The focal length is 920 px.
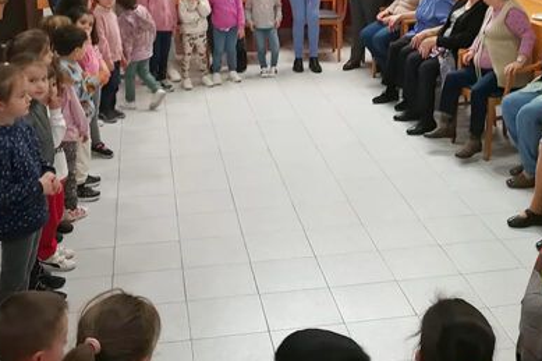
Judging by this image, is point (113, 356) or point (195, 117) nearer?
point (113, 356)

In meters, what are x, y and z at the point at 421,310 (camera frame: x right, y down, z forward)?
(0.69, 0.59, 4.17)

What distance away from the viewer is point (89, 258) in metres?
4.82

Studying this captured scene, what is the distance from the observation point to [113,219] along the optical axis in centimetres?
533

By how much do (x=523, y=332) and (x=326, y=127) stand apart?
5.06m

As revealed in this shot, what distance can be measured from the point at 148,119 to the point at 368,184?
2240 mm

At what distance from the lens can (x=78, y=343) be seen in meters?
2.12

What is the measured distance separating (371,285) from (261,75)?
4.45m

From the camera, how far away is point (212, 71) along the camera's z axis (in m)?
8.63

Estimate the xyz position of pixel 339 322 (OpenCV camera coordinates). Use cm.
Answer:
(30, 63, 409)

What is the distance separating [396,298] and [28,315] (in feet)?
7.39

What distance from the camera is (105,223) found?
5.26m

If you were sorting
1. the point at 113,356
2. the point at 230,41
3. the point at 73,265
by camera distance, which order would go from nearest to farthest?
the point at 113,356 → the point at 73,265 → the point at 230,41

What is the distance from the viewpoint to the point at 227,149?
6.51 meters

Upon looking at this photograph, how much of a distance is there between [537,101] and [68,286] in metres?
2.95

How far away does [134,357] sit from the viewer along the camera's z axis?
7.02 feet

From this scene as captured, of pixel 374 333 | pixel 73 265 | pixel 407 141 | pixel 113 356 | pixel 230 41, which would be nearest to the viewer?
pixel 113 356

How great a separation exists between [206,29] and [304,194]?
3.09 meters

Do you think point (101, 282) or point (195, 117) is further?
point (195, 117)

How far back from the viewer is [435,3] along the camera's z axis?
23.5ft

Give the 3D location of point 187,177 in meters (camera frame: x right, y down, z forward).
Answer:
(-0.53, -0.02, 5.98)

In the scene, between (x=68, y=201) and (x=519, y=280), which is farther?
(x=68, y=201)

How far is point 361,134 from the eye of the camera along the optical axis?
6.78 meters
